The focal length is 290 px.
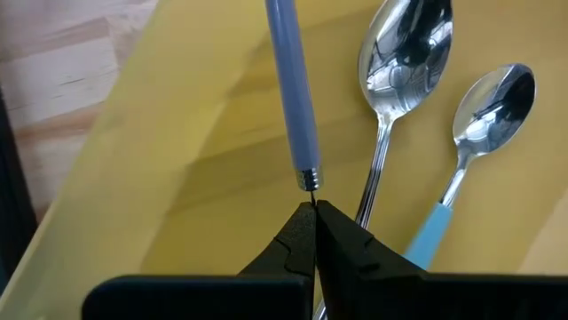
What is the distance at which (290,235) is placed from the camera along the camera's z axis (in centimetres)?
7.6

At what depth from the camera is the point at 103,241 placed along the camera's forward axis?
151 mm

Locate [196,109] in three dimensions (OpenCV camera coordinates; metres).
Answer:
(-0.046, -0.027, 0.146)

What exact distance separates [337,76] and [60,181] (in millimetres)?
155

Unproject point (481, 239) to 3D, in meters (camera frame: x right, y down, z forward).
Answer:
(0.094, 0.037, 0.137)

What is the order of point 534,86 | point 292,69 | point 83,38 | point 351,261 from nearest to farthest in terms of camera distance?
point 351,261, point 292,69, point 534,86, point 83,38

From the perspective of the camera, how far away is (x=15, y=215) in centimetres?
14.8

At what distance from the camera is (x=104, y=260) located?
0.494ft

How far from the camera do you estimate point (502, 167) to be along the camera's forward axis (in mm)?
136

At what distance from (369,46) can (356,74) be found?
0.016m

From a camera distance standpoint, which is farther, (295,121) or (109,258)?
(109,258)

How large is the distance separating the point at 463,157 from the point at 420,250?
4.8cm

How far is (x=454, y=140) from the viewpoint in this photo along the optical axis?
134mm

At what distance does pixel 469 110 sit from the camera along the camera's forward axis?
0.130 metres

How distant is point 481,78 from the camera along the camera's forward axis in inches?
5.18

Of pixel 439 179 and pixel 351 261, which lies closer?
pixel 351 261

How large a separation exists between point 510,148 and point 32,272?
25.3 centimetres
